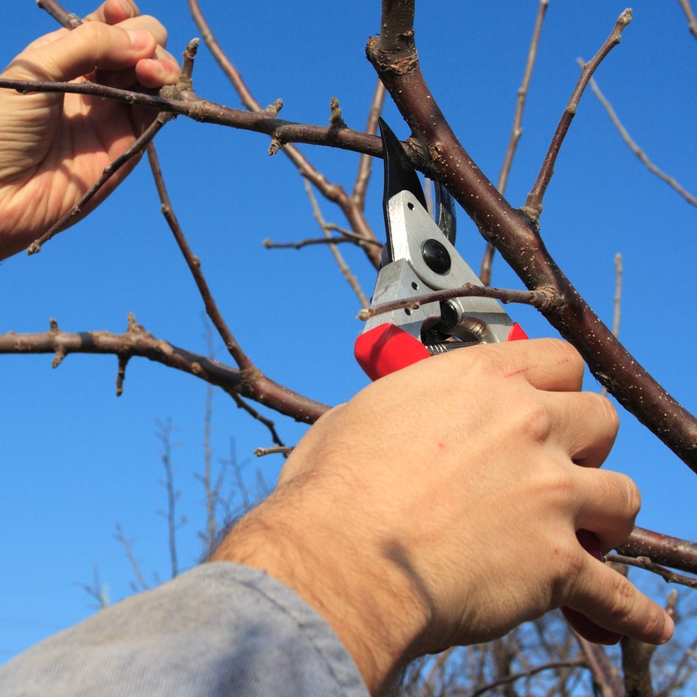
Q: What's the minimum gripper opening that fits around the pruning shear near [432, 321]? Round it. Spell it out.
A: five centimetres
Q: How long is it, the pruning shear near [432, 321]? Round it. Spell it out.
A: twenty centimetres
